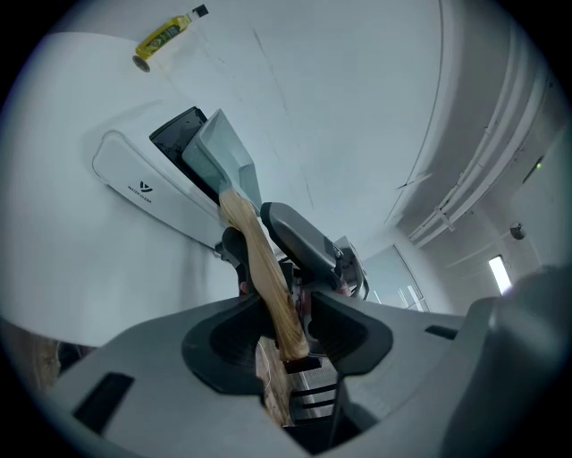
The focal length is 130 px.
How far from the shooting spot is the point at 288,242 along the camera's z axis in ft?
0.36

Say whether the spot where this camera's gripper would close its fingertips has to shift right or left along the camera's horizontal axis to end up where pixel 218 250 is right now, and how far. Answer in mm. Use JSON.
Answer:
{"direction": "left", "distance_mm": 124}

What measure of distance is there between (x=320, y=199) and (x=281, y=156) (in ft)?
1.50

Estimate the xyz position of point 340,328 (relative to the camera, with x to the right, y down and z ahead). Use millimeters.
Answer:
(30, 54, 60)

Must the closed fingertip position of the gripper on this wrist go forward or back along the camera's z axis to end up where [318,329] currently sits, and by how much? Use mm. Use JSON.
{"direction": "back", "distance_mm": 30}

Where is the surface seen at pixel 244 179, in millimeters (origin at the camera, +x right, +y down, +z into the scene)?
(-87, -103, 265)

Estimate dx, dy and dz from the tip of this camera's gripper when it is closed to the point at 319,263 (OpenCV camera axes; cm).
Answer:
(2.3, -2.1, 1.0)

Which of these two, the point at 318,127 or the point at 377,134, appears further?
the point at 377,134

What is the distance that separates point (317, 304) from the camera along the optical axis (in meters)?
0.08

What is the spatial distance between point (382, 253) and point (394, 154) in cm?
186.2

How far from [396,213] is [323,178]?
5.338 feet

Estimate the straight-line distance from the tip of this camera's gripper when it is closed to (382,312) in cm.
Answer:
7.2

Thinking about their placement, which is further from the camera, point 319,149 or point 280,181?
point 280,181

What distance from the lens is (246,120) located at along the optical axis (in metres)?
0.44

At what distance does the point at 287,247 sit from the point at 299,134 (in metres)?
0.62

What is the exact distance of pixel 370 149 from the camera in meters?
0.69

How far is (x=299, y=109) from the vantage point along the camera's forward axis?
17.81 inches

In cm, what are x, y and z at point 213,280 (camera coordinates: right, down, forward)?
(-12.5, 8.9, 20.6)

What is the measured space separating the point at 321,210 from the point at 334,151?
1.588 ft

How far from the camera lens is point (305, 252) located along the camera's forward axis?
4.55 inches

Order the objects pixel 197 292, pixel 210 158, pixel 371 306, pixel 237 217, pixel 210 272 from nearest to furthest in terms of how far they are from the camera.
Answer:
pixel 371 306 < pixel 237 217 < pixel 210 158 < pixel 197 292 < pixel 210 272

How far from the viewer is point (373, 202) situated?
119.5cm

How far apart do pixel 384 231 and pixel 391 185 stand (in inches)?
53.89

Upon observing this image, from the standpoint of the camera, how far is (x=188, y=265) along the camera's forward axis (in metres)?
0.17

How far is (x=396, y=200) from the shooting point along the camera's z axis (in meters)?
1.33

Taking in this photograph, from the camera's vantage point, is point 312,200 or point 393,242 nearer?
point 312,200

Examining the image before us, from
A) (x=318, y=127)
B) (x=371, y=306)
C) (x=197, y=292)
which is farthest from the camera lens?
(x=318, y=127)
